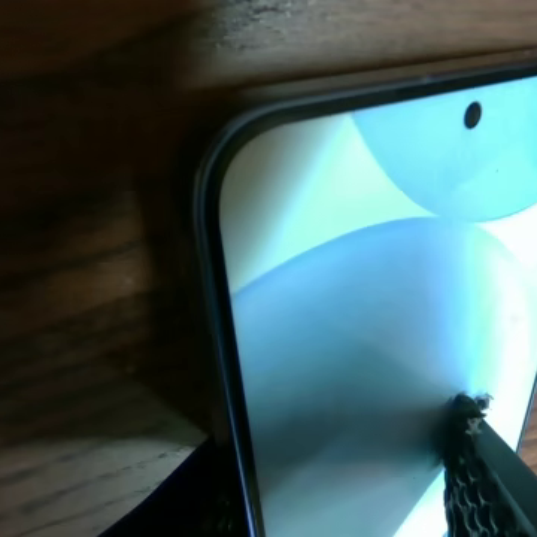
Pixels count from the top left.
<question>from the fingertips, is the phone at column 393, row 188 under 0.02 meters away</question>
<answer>No</answer>
